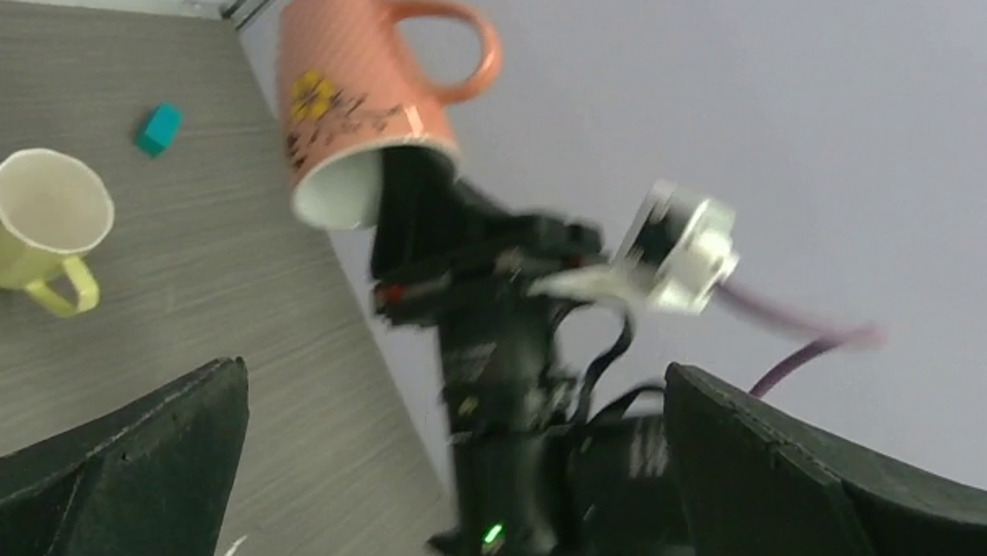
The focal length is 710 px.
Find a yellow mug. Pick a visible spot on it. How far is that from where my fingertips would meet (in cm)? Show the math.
Where the fingertips would meet: at (453, 372), depth ≈ 14.9 cm
Yellow mug: at (40, 210), depth ≈ 54.0 cm
Ahead = object depth − fingertip depth = 54.0 − 14.9 = 39.1 cm
Right of the fingertips ≈ -32.5 cm
Down from the fingertips ≈ -7.7 cm
Total distance = √(ahead² + right² + down²) = √(39.1² + (-32.5)² + (-7.7)²) = 51.4 cm
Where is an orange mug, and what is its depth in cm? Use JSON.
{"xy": [361, 103], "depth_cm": 30.4}
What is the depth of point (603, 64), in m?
0.697
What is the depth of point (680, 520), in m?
0.259
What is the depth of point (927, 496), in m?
0.075
